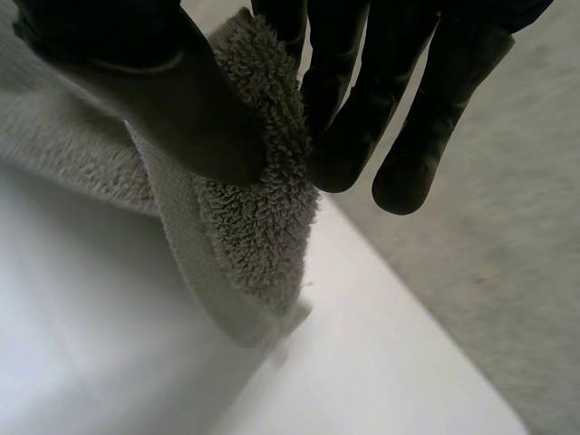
Is distance camera to point (x=172, y=406) smaller than 200 mm? Return a boolean. false
Depth to point (x=204, y=405), please. (in millimeters) 279
which is deeper point (x=159, y=401) or point (x=363, y=178) point (x=363, y=178)
how far is it point (x=172, y=406) to point (x=430, y=411)
(in millimeters) 335
Guess how far point (x=468, y=185) is from the lens. (in millimeters) 588
